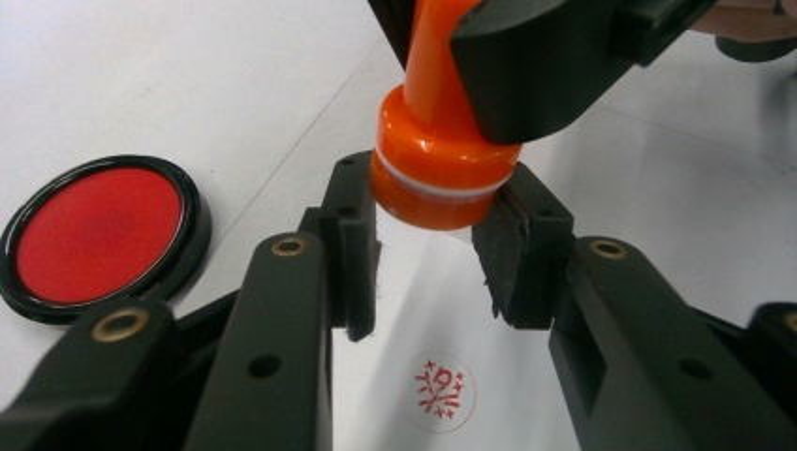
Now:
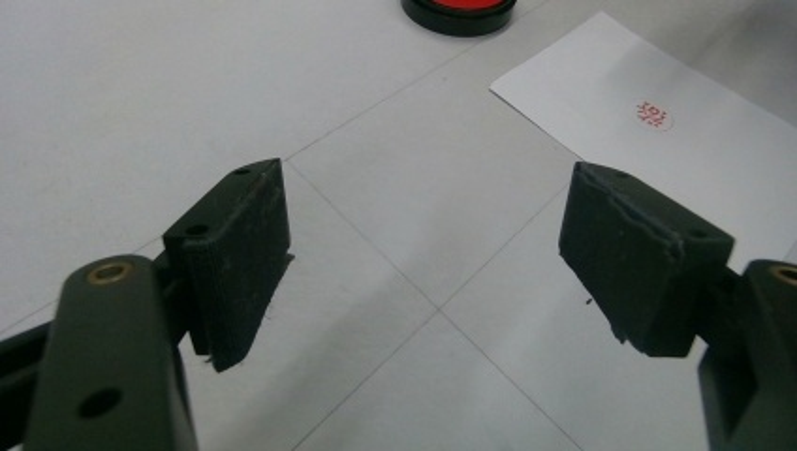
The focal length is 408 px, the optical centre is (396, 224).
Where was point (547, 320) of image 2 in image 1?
out of view
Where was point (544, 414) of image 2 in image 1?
out of view
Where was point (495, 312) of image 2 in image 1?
out of view
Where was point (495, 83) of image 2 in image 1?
hidden
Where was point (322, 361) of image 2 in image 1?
out of view
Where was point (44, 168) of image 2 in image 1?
out of view
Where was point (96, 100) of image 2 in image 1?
out of view
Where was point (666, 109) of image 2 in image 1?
[462, 371]
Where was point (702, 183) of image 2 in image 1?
out of view
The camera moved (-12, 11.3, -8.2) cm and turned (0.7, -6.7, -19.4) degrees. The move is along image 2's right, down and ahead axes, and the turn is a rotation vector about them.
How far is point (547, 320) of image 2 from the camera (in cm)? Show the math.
Match in image 1: out of view, so can't triangulate
Depth ≈ 14.5 cm
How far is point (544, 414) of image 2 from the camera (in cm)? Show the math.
Match in image 1: out of view, so can't triangulate
Depth ≈ 12.8 cm
